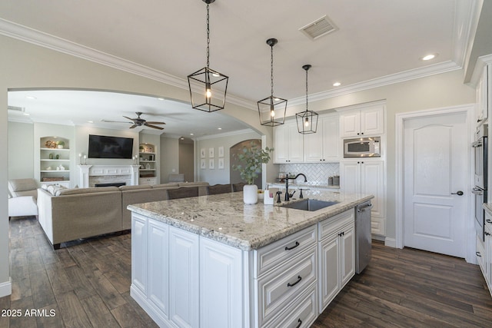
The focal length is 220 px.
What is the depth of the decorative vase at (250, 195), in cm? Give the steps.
Endpoints: (250, 184), (250, 204)
Actual size ≈ 20.7 cm
Size in the image = 204 − 184 = 20 px
Depth = focal length × actual size ÷ size in the image = 220 × 20.7 ÷ 20 = 227.7 cm
